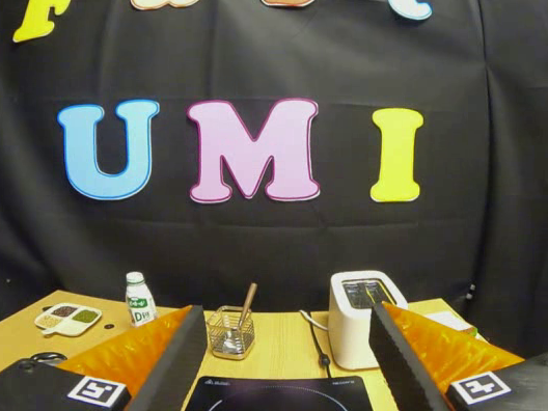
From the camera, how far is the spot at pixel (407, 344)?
106 mm.
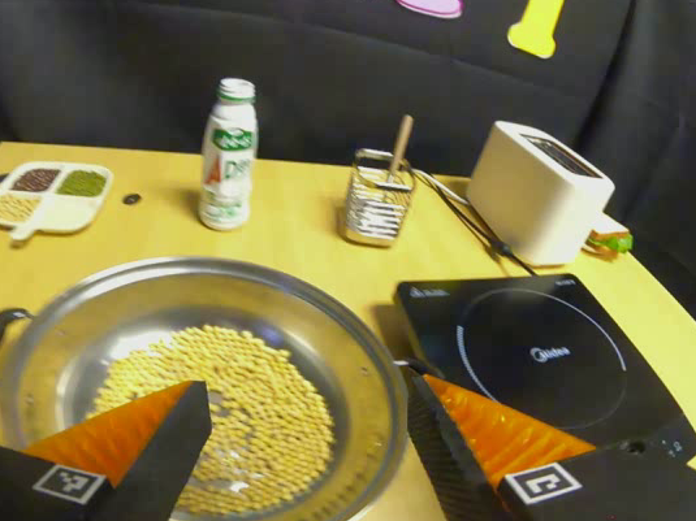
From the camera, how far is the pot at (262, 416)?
310 mm.
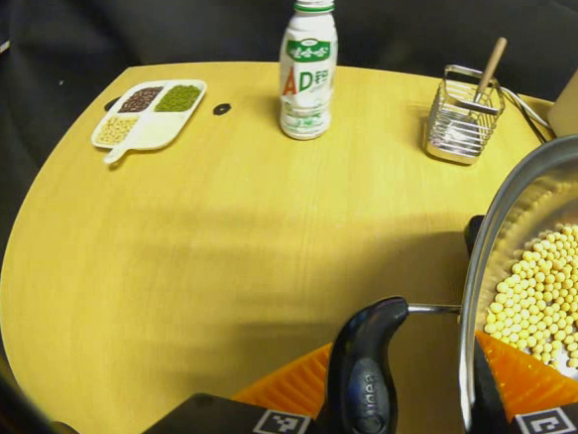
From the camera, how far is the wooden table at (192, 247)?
317 mm.
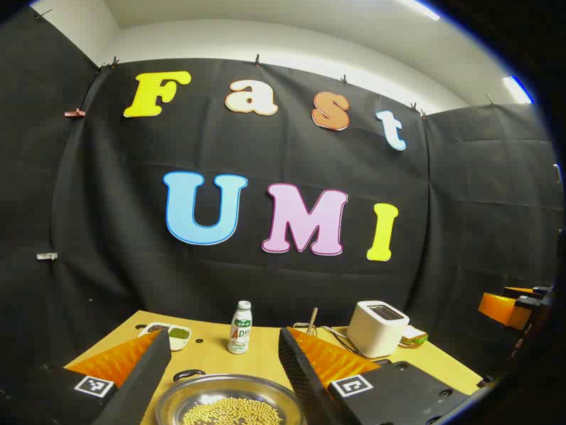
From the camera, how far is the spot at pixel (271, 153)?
944 mm.
